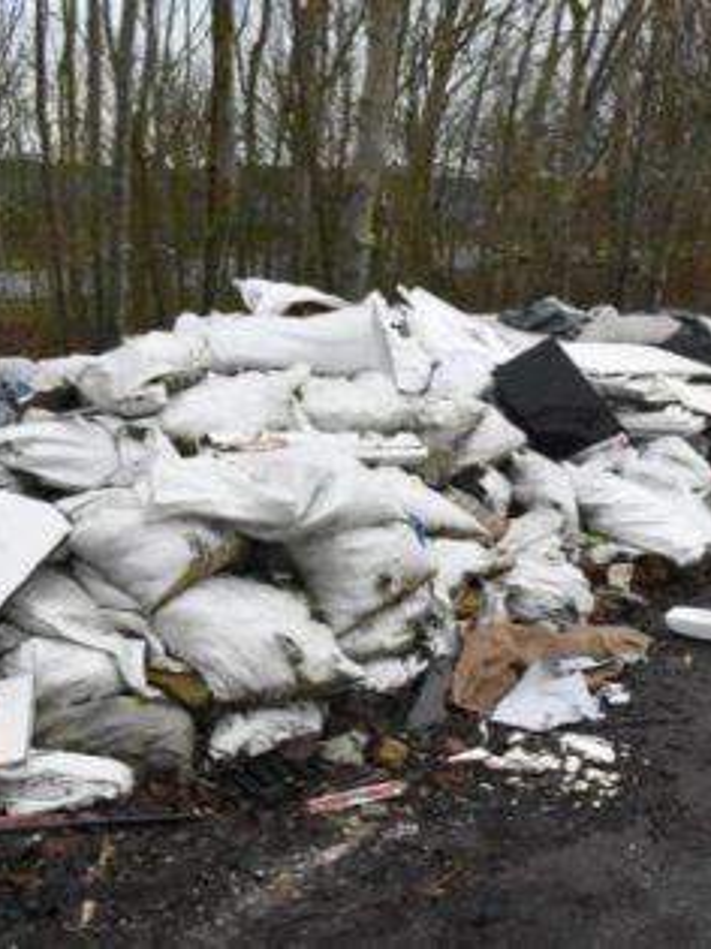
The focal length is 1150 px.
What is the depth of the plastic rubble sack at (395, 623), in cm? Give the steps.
Endpoints: (352, 659), (451, 601)
Real size ≈ 35.5 cm
Apparent size = √((451 - 352)² + (659 - 601)²) = 115 px
Depth = focal length · real size / apparent size = 1150 · 35.5 / 115 = 355.0 cm
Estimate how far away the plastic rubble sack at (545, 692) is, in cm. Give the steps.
Endpoints: (488, 720), (598, 696)
Real size ≈ 32.8 cm
Apparent size = √((598 - 488)² + (720 - 696)²) = 113 px
Depth = focal length · real size / apparent size = 1150 · 32.8 / 113 = 333.8 cm
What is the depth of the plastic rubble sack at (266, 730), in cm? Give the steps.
Endpoints: (208, 740), (325, 720)
Real size ≈ 31.8 cm
Apparent size = √((325 - 208)² + (740 - 720)²) = 119 px
Depth = focal length · real size / apparent size = 1150 · 31.8 / 119 = 307.3 cm
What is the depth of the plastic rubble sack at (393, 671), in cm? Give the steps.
Endpoints: (360, 680), (426, 669)
Real size ≈ 20.2 cm
Apparent size = √((426 - 360)² + (680 - 669)²) = 67 px
Depth = focal length · real size / apparent size = 1150 · 20.2 / 67 = 346.7 cm
